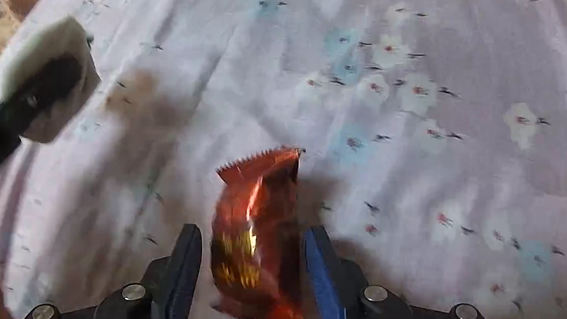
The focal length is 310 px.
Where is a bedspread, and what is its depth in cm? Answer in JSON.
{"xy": [467, 90], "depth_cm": 13.6}
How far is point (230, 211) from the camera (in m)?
0.104
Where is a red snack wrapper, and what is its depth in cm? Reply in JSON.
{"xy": [255, 231], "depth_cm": 9.7}
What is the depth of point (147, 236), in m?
0.164
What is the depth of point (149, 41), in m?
0.236
